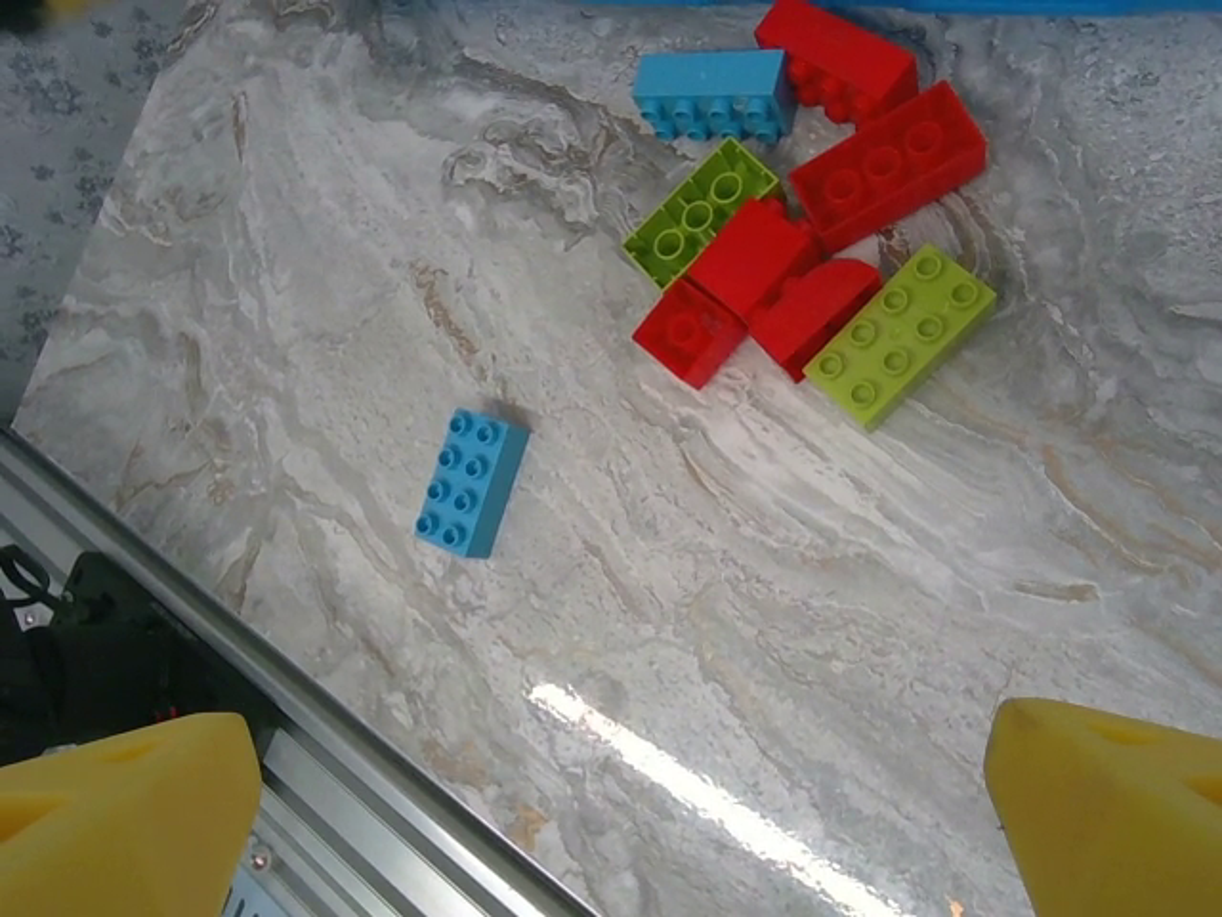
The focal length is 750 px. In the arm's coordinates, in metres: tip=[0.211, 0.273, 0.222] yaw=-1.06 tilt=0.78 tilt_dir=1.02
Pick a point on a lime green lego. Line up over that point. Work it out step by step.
Lime green lego: pixel (927, 310)
Going straight down, the gripper lands at: (863, 661)
Error right in the picture ~ 0.036 m
Error up in the picture ~ 0.122 m
Picture right, in the arm's axes = (cos(yaw), sin(yaw)) = (cos(-1.06), sin(-1.06)) = (0.489, -0.872)
Picture up, in the arm's axes = (-sin(yaw), cos(yaw)) = (0.872, 0.489)
Move = error right * picture right + error up * picture up = 0.036 * (0.489, -0.872) + 0.122 * (0.872, 0.489) = (0.124, 0.028) m
Goal = tip + move = (0.211, 0.273) + (0.124, 0.028) = (0.335, 0.301) m
Length of the move = sqrt(0.124**2 + 0.028**2) = 0.127 m
Already lined up (within 0.02 m)? 0.127 >= 0.02, so no
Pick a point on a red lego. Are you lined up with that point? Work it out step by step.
Red lego: pixel (909, 157)
Going straight down, the gripper lands at: (863, 661)
Error right in the picture ~ 0.036 m
Error up in the picture ~ 0.181 m
Picture right, in the arm's axes = (cos(yaw), sin(yaw)) = (cos(-1.06), sin(-1.06)) = (0.489, -0.872)
Picture up, in the arm's axes = (-sin(yaw), cos(yaw)) = (0.872, 0.489)
Move = error right * picture right + error up * picture up = 0.036 * (0.489, -0.872) + 0.181 * (0.872, 0.489) = (0.175, 0.057) m
Goal = tip + move = (0.211, 0.273) + (0.175, 0.057) = (0.386, 0.330) m
Length of the move = sqrt(0.175**2 + 0.057**2) = 0.184 m
Lined up (within 0.02 m)? 0.184 >= 0.02, so no
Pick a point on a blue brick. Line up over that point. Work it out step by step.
Blue brick: pixel (482, 449)
Going straight down, the gripper lands at: (863, 661)
Error right in the picture ~ -0.155 m
Error up in the picture ~ 0.094 m
Picture right, in the arm's axes = (cos(yaw), sin(yaw)) = (cos(-1.06), sin(-1.06)) = (0.489, -0.872)
Picture up, in the arm's axes = (-sin(yaw), cos(yaw)) = (0.872, 0.489)
Move = error right * picture right + error up * picture up = -0.155 * (0.489, -0.872) + 0.094 * (0.872, 0.489) = (0.006, 0.181) m
Goal = tip + move = (0.211, 0.273) + (0.006, 0.181) = (0.217, 0.454) m
Length of the move = sqrt(0.006**2 + 0.181**2) = 0.181 m
Already lined up (within 0.02 m)? 0.181 >= 0.02, so no
